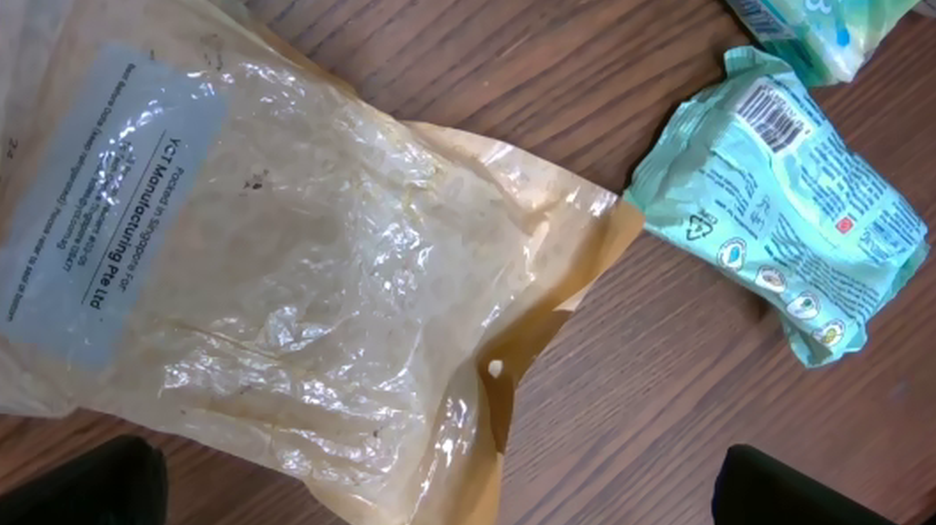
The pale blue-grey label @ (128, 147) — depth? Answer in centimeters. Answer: Approx. 14.1 cm
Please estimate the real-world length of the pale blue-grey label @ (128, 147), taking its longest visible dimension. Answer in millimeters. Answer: Approx. 78 mm
